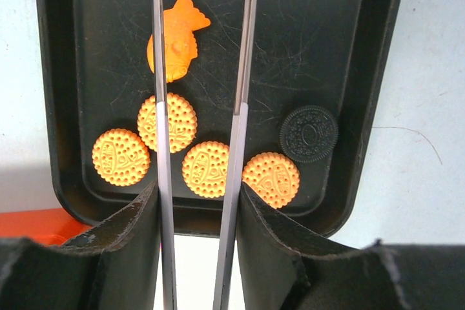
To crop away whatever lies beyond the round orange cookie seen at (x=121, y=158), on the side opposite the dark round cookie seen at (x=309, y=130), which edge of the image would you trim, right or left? left
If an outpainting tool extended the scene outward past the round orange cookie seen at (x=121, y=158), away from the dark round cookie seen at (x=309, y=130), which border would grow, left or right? left
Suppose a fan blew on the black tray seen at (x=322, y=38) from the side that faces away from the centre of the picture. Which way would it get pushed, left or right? left
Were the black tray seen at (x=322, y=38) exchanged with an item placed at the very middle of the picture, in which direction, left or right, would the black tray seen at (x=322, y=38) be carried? left
